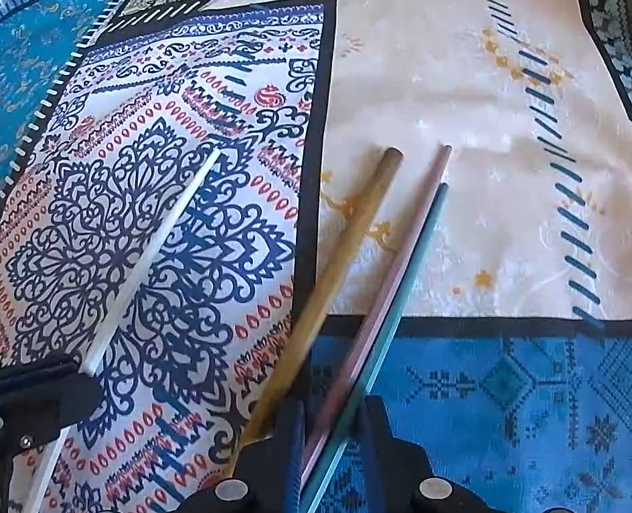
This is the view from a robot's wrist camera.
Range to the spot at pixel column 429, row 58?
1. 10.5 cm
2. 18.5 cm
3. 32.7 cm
2
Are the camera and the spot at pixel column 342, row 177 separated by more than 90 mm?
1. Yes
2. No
1
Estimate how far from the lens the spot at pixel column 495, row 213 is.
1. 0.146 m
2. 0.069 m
1
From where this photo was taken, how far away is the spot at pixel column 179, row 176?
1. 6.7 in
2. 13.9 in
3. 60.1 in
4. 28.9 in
1
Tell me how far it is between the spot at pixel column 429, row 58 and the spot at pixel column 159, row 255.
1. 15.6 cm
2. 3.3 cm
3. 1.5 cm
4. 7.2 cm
1
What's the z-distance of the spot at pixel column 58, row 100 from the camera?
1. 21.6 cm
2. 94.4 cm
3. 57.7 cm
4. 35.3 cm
1
